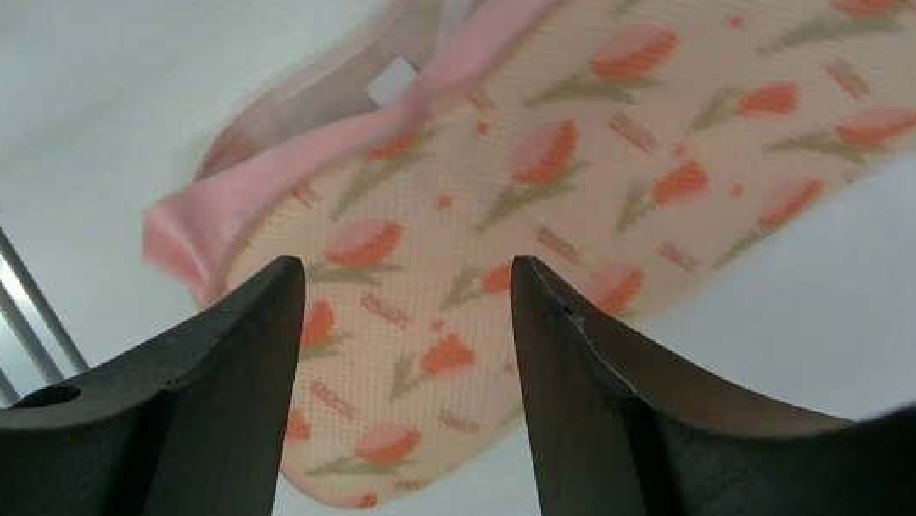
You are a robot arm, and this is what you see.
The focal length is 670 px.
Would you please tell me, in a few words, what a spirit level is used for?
Checking whether a surface is level
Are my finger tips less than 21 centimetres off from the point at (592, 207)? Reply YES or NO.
YES
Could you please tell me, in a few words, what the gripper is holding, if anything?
Nothing; its jaws look open
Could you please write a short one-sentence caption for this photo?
Two dark gripper fingers are open above a patterned fabric item on a white surface.
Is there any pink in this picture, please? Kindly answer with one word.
Yes
